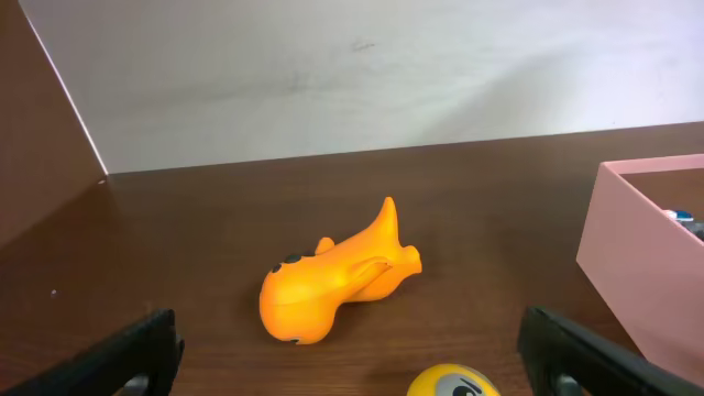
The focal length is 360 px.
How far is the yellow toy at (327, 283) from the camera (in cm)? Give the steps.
True size: about 12.8 cm
Opposite edges: (264, 323), (398, 241)
Apparent size = sqrt((398 - 264)^2 + (323 - 241)^2) = 157 px
Depth = focal length * true size / apparent size = 360 * 12.8 / 157 = 29.4 cm
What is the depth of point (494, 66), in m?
0.540
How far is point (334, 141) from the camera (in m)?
0.614
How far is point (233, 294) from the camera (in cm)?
35.6
